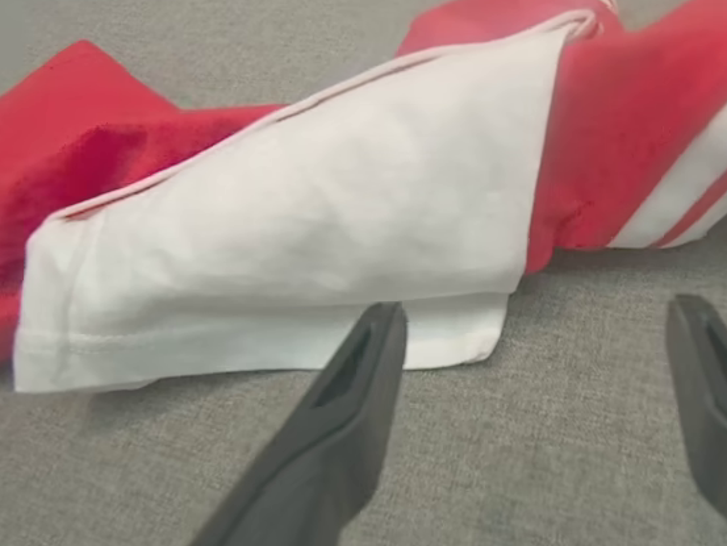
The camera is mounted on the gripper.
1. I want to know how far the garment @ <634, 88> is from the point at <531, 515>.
about 10.0cm
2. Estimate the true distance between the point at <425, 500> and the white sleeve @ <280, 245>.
about 7.0cm
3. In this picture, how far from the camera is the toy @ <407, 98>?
no toy visible
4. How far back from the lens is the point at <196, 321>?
about 17.9cm
